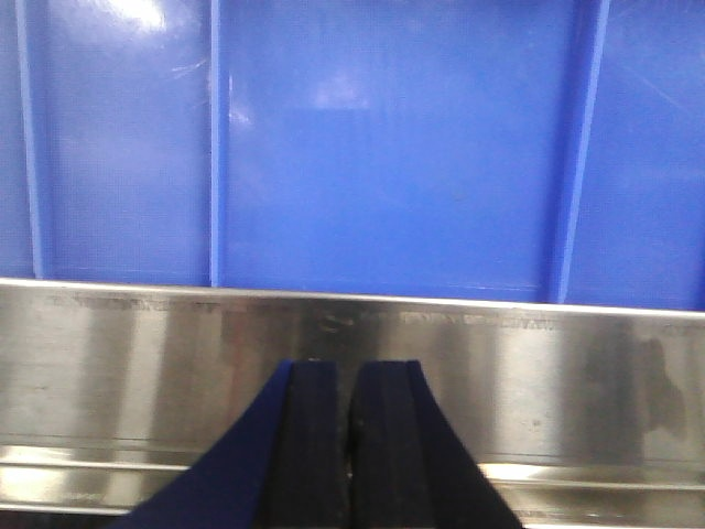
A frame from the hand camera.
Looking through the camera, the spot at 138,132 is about 0.207 meters away.
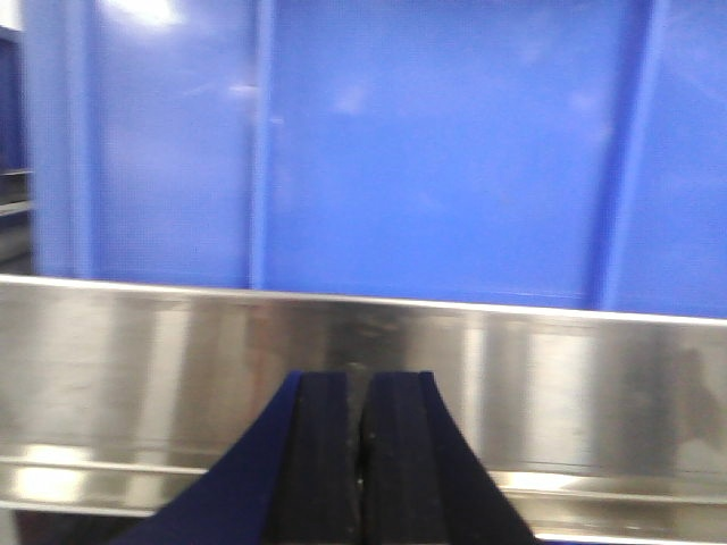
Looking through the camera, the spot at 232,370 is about 0.215 meters away.
